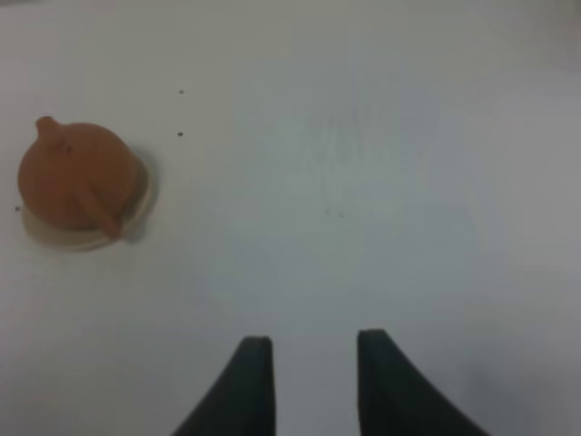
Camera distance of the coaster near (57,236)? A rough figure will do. approximately 46cm
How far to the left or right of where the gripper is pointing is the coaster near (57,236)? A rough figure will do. left: 19cm
